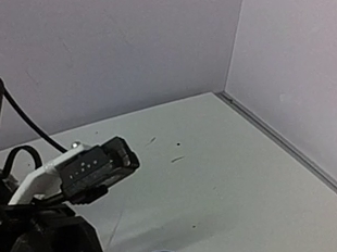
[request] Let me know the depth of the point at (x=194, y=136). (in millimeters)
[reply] 654 mm
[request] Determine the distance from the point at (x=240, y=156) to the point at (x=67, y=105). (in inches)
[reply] 12.3 in
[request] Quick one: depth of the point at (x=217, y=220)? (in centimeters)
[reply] 49.7 cm
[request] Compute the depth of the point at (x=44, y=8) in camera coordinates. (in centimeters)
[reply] 53.4 cm
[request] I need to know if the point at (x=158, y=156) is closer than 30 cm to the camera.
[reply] nope
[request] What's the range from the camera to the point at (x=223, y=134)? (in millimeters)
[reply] 670 mm
